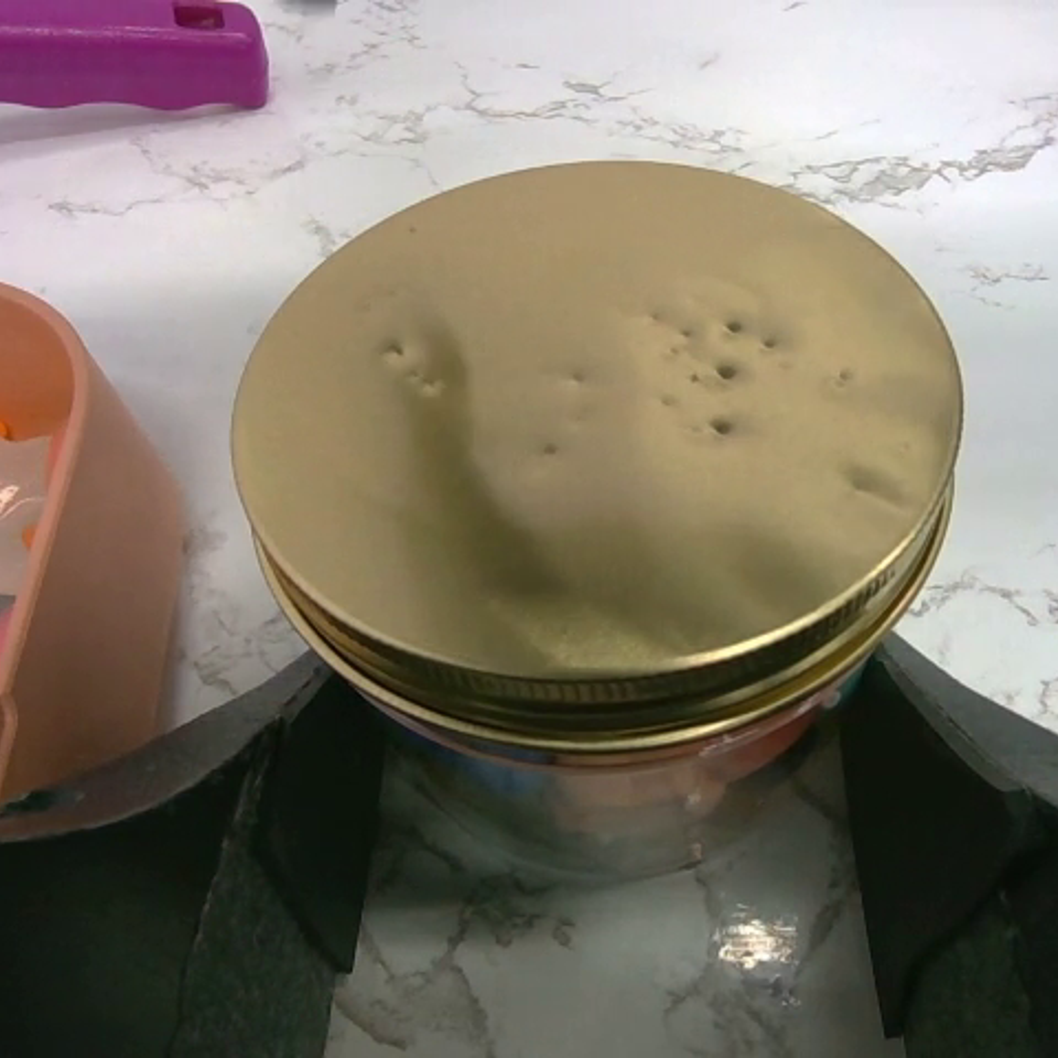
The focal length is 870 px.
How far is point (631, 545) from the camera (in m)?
0.083
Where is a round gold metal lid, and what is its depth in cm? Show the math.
Location: (596, 417)
Edge pixels: (234, 422), (959, 422)
Size in the image = 959 - 234 = 725 px
Actual size ≈ 7.8 cm
Distance = focal length * actual size / size in the image = 870 * 7.8 / 725 = 9.4 cm
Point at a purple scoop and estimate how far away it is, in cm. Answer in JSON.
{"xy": [31, 54], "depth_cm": 22.1}
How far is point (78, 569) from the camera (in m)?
0.122
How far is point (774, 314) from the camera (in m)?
0.101
